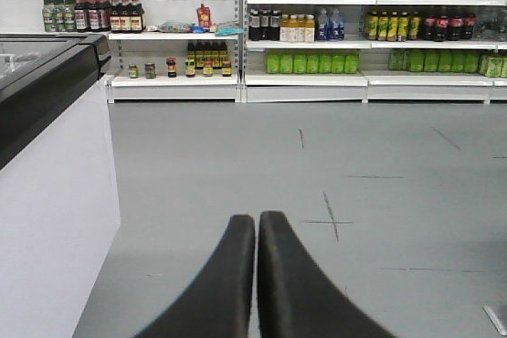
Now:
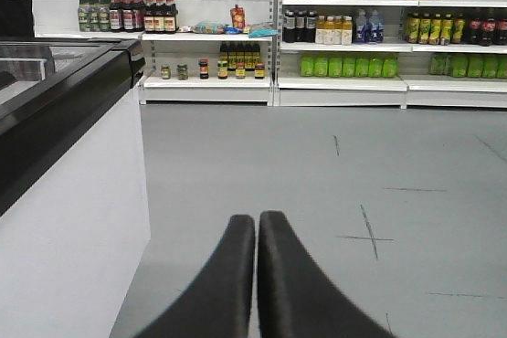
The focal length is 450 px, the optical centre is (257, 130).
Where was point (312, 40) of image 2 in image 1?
[277, 38]
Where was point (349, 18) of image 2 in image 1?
[311, 17]
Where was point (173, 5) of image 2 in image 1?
[139, 4]
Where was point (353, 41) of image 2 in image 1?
[316, 39]
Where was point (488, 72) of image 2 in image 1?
[443, 67]
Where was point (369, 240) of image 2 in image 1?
[331, 224]
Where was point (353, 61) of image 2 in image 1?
[317, 58]
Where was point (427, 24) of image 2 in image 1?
[385, 21]
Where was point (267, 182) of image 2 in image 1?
[234, 174]
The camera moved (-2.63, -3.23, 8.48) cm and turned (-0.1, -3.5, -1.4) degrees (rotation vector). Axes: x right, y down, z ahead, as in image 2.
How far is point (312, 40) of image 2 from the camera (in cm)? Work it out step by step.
Match in image 1: (277, 38)
Lens distortion: small
Without the rotation = (277, 38) rotated by (0.1, 3.5, 1.4) degrees = (307, 38)
Shift in x = 307 - 312 = -5 px, too small to triangulate
Depth by eye ≈ 319.3 cm
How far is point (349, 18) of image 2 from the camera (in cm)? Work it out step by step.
Match in image 1: (311, 17)
Lens distortion: small
Without the rotation = (311, 17) rotated by (0.1, 3.5, 1.4) degrees = (342, 17)
Shift in x = 342 - 349 = -7 px, too small to triangulate
Depth by eye ≈ 309.7 cm
